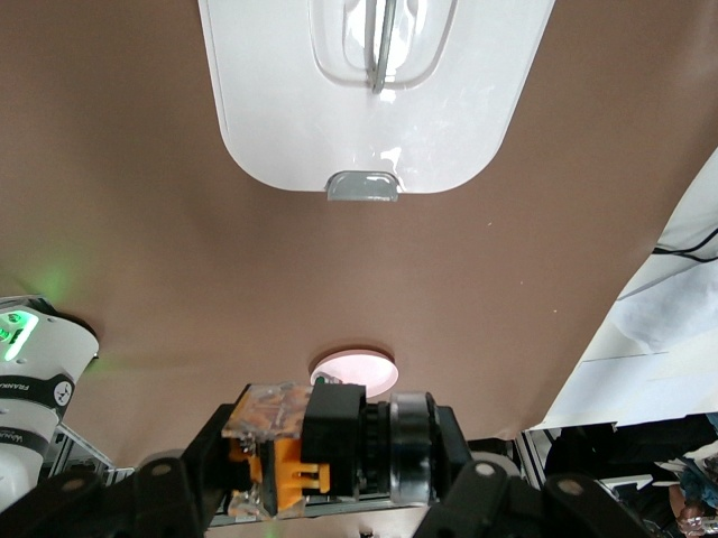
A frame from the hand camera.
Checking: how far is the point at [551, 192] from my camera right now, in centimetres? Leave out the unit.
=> 60.6
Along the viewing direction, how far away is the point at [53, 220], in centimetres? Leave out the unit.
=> 56.1
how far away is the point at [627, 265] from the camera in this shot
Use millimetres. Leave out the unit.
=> 740
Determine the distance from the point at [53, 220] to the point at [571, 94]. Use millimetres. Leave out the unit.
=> 663
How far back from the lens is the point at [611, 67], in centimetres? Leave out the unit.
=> 48.2
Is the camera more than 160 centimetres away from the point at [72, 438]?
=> Nope.
